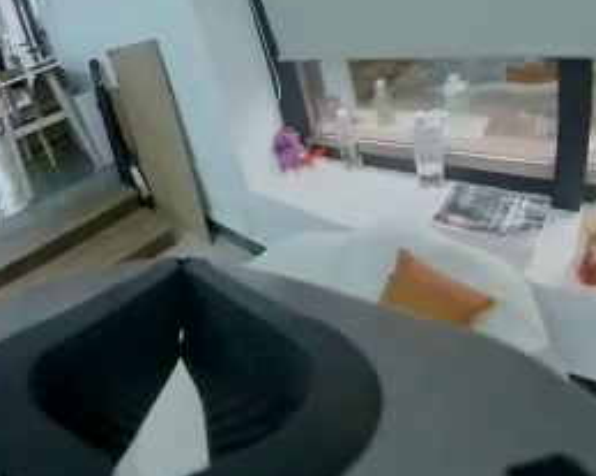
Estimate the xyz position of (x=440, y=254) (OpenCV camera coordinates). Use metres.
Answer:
(0.295, 0.043, 0.771)

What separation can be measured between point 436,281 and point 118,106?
182.3 cm

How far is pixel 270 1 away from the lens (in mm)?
984

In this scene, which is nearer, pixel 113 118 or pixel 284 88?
pixel 284 88

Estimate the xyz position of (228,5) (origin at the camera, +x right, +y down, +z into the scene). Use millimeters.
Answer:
(-198, -759, 963)

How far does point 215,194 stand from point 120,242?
594 millimetres

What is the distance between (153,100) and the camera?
140.9 centimetres

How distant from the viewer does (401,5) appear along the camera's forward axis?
760 mm

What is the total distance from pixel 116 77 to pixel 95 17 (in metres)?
0.356

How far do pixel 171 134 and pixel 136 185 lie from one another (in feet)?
2.137

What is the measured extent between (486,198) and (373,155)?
40.5 centimetres

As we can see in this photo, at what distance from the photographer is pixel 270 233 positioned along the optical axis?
138.2cm

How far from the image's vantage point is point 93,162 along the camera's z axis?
6.780ft

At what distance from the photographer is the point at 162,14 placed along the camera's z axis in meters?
0.985

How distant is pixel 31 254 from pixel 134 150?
32.87 inches

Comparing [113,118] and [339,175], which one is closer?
[339,175]

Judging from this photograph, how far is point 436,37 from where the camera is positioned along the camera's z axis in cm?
77.0

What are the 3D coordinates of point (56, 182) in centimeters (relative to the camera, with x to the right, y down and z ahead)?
(-156.9, -26.0, 194.6)

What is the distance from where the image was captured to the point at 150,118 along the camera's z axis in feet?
4.977

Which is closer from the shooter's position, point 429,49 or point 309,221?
point 429,49

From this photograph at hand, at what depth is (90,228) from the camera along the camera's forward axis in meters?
1.713

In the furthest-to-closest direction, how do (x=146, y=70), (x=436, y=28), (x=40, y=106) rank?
(x=40, y=106), (x=146, y=70), (x=436, y=28)

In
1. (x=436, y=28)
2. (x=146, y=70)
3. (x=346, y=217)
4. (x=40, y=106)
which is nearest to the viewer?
(x=436, y=28)
